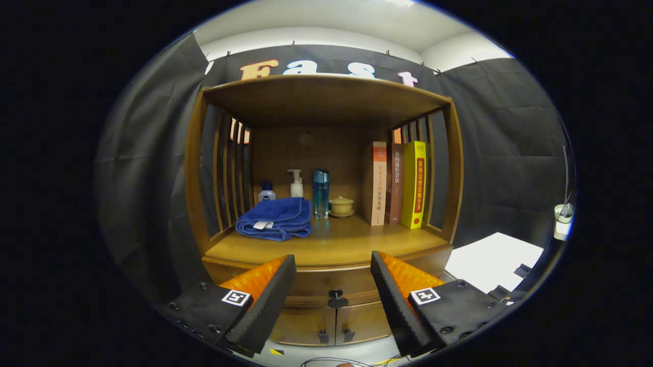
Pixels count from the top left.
Q: How far away from the viewer does the point at (343, 182) sit, in inches? Roughly is fine. Just the number.
A: 25
Q: What's the depth to the point at (243, 167), in inches? Roughly is fine. Just the number.
A: 20
Q: Determine the distance from the point at (343, 182) to the point at (389, 101). In inches, please. Roughly is fine. Just the number.
A: 15
Q: Q: distance between the point at (457, 268) and the point at (330, 292), in inches? Roughly is fine. Just the number.
A: 17
Q: Is the point at (457, 145) nearer to the point the photo was taken from than the point at (457, 268)?
A: yes
